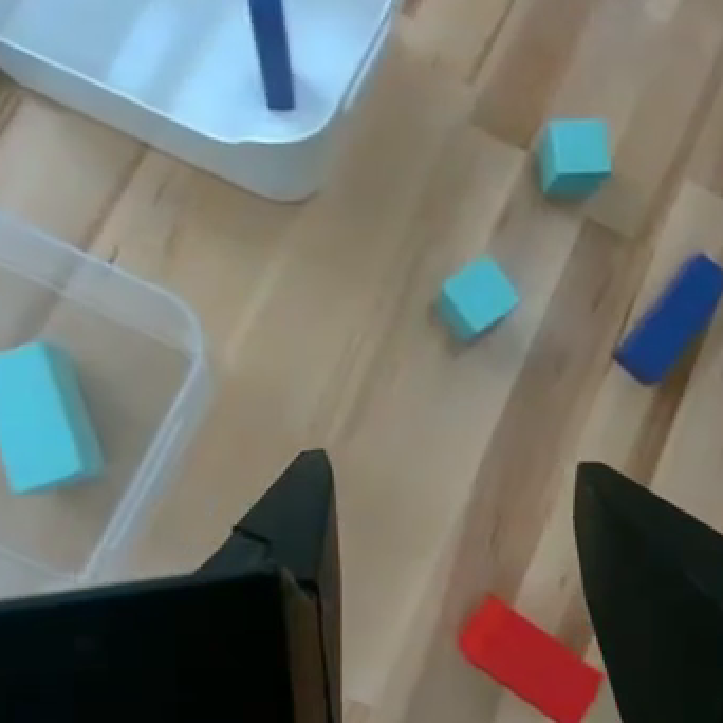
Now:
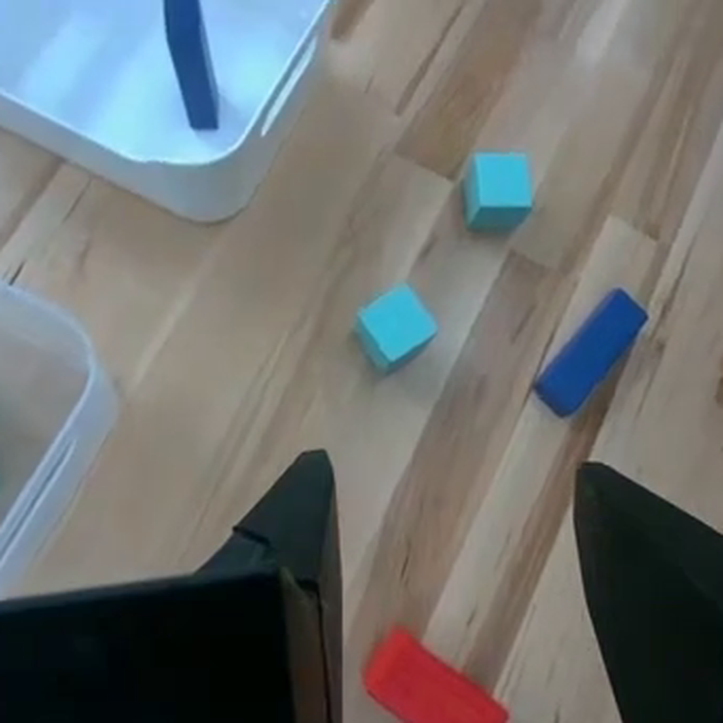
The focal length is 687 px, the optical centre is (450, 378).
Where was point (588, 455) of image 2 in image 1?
[673, 422]
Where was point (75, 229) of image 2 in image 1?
[163, 214]
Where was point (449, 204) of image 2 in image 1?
[523, 173]
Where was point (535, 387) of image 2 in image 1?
[616, 356]
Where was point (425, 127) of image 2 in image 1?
[497, 98]
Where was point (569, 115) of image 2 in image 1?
[641, 77]
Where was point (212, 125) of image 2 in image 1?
[289, 105]
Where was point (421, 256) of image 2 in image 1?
[498, 228]
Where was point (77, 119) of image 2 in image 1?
[164, 103]
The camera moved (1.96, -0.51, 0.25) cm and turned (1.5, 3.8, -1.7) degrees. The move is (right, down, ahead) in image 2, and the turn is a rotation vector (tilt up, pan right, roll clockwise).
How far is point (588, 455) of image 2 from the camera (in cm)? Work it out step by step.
Match in image 1: (673, 422)
Lens distortion: small
With the camera's turn undone = (673, 422) rotated by (-1.5, -3.8, 1.7) degrees = (622, 445)
Disparity in x = 622 − 588 = 34 px
Pixels from centre = 622 − 450 = 172 px
Depth = (focal length × move right − pixels from centre × move ahead) / disparity = (687 × 1.96 − 172 × 0.25) / 34 = (1346.52 − 43) / 34 = 1303.52 / 34 = 38.3 cm
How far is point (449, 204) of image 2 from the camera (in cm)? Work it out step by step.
Match in image 1: (523, 173)
Lens distortion: small
With the camera's turn undone = (523, 173) rotated by (-1.5, -3.8, 1.7) degrees = (483, 195)
Disparity in x = 483 − 449 = 34 px
Pixels from centre = 483 − 450 = 33 px
Depth = (focal length × move right − pixels from centre × move ahead) / disparity = (687 × 1.96 − 33 × 0.25) / 34 = (1346.52 − 8.25) / 34 = 1338.27 / 34 = 39.4 cm
